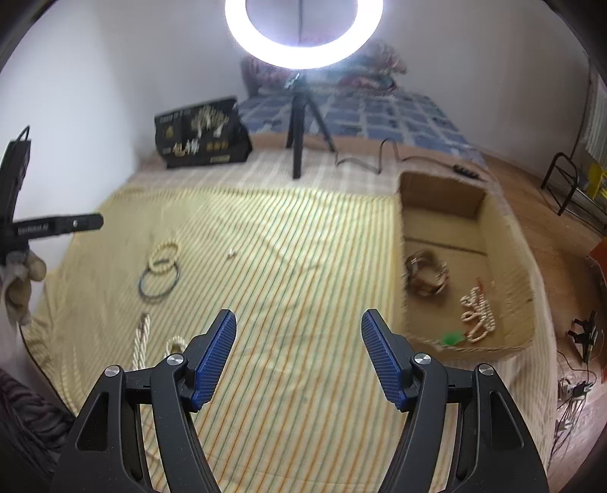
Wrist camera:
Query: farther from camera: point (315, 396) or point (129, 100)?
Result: Point (129, 100).
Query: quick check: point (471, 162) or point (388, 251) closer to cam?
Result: Point (388, 251).
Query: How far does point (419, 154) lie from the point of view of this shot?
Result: About 47.7 cm.
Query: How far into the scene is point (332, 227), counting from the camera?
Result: About 32.9 cm.
